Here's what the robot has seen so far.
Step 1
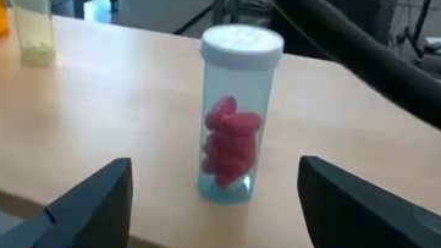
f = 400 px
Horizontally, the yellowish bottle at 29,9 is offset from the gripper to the left.
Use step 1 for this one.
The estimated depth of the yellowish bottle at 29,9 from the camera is 24.4 cm.
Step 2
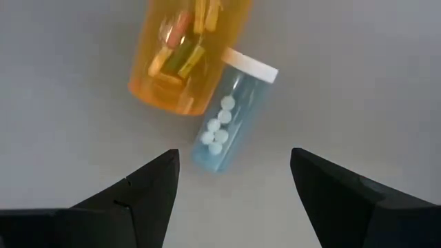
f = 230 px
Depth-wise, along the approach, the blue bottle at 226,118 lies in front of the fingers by 2.5 cm.
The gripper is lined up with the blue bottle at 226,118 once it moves 0.7 cm to the left and 1.3 cm up.
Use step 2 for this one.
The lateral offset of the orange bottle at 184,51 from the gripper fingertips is 2.7 cm to the left.
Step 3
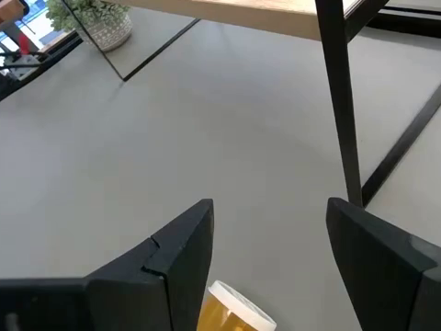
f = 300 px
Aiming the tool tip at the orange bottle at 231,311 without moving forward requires 2.0 cm to the left and 8.3 cm down.
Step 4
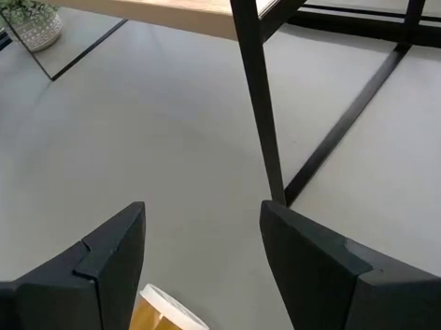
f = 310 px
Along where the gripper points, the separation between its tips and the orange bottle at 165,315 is 3.6 cm.
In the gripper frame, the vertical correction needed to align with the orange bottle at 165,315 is 8.4 cm down.
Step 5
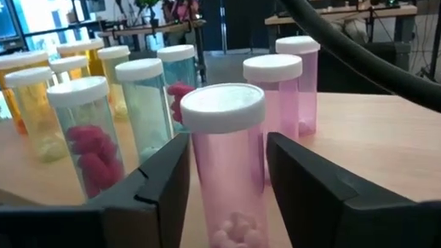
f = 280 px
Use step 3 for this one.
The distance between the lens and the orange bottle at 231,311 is 17.1 cm.
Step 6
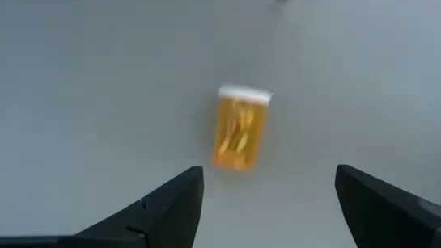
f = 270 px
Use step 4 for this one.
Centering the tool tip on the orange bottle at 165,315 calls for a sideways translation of 1.9 cm to the left.
